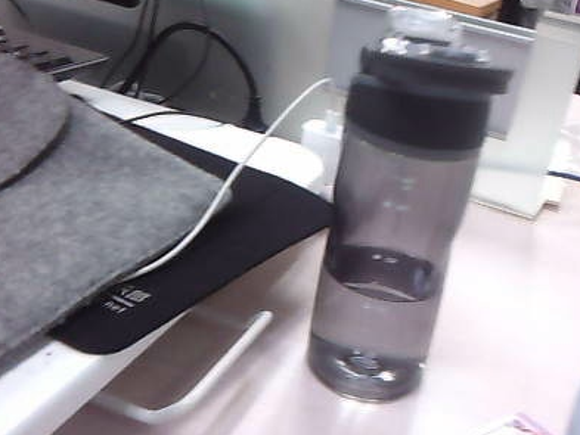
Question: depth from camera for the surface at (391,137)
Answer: ~30 centimeters

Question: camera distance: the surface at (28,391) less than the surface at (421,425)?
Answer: yes

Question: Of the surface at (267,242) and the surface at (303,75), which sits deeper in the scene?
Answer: the surface at (303,75)

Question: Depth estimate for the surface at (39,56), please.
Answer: ~54 centimeters

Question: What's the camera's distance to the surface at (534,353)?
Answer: ~42 centimeters

